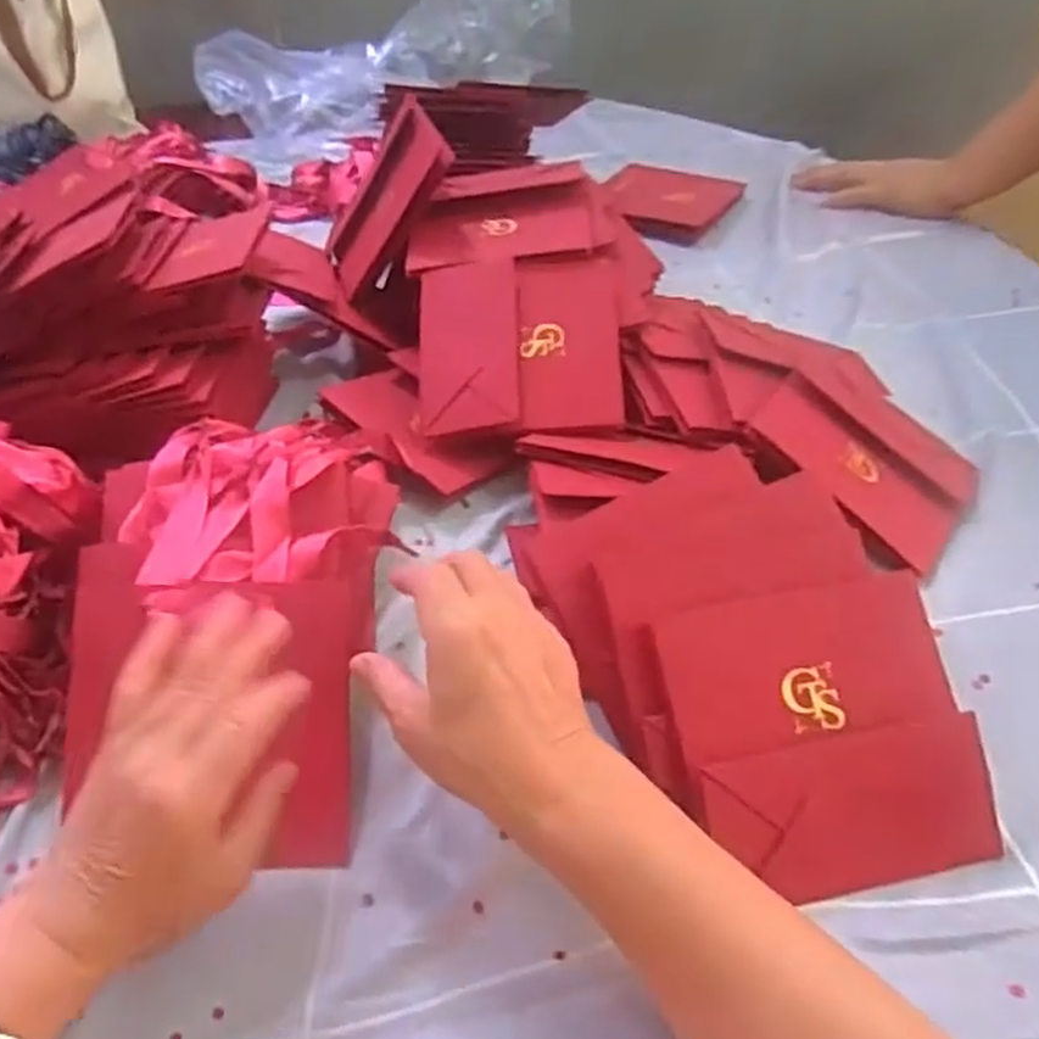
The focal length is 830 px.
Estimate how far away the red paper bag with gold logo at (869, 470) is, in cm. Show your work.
Edges: (759, 408), (947, 546)
Real span: about 15.5 cm
Span in pixels = sqrt((947 - 759)^2 + (546 - 408)^2) = 233 px
Distance from the camera = focal length * real span / span in pixels = 830 * 15.5 / 233 = 55.2 cm
